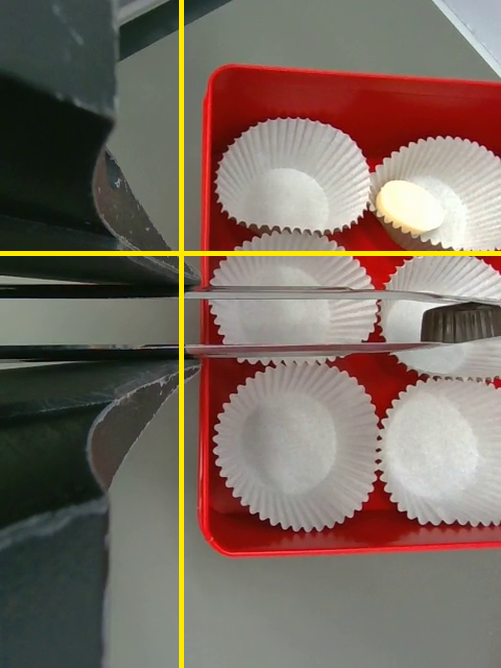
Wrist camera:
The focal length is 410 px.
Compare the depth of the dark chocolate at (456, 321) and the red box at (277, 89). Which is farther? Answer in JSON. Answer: {"value": "red box"}
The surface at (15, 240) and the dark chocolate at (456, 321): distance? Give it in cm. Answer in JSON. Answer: {"value_cm": 14.4}
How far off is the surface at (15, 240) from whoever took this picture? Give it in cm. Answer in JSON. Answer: {"value_cm": 6.8}
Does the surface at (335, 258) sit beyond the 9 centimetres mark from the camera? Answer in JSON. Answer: {"value": true}
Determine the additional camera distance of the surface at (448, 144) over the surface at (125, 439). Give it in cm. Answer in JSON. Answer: {"value_cm": 13.0}
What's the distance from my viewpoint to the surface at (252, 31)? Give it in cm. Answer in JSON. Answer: {"value_cm": 25.5}
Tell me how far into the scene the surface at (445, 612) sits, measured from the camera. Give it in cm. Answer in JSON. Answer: {"value_cm": 20.2}
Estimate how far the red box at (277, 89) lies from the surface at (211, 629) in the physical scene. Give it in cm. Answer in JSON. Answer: {"value_cm": 25.4}
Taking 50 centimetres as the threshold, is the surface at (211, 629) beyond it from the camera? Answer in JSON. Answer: {"value": false}
